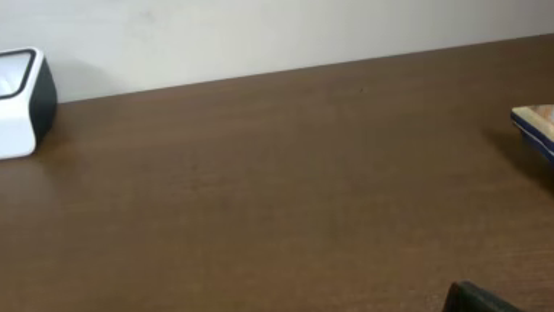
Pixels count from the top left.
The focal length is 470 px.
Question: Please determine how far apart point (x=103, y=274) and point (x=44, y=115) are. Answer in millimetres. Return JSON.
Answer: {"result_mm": 274}

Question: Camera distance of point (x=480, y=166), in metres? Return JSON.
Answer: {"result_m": 0.420}

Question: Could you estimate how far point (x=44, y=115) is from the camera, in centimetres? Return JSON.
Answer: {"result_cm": 52.6}

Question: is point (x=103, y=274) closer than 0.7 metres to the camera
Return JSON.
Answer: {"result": true}

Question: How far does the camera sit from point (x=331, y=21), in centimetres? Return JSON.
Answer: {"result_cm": 61.2}

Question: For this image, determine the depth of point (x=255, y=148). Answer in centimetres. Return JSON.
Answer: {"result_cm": 47.4}

